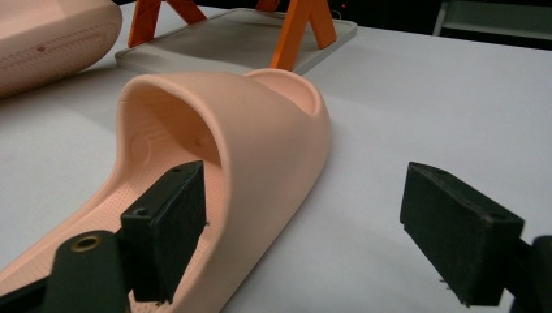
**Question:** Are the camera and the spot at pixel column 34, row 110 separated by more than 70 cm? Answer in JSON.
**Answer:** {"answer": false}

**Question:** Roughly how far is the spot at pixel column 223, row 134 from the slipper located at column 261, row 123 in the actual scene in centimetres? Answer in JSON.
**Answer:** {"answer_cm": 2.7}

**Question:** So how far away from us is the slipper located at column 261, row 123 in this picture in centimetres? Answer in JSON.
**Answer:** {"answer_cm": 14.1}

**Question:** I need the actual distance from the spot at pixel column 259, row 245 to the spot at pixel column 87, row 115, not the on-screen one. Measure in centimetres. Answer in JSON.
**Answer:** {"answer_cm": 23.9}

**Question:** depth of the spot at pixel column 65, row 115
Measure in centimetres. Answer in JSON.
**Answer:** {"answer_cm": 27.8}

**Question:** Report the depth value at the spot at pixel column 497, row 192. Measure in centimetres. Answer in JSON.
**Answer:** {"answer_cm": 17.8}

